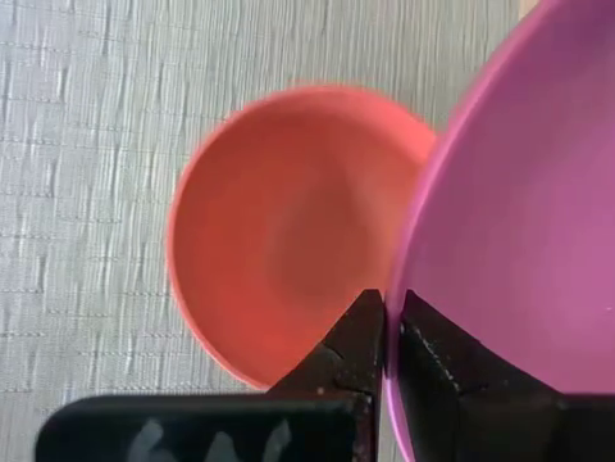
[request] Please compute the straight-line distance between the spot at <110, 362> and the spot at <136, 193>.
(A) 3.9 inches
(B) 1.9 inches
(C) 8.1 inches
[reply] (A)
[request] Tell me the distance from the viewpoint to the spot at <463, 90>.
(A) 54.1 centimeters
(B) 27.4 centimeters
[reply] (B)
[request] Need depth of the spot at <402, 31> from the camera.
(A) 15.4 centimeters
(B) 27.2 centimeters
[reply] (B)
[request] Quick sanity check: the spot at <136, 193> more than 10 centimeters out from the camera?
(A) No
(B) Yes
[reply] (B)
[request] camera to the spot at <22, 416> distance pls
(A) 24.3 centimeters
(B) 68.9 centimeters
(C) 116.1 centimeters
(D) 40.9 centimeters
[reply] (A)
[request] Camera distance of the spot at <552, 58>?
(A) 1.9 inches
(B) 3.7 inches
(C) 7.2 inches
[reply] (B)
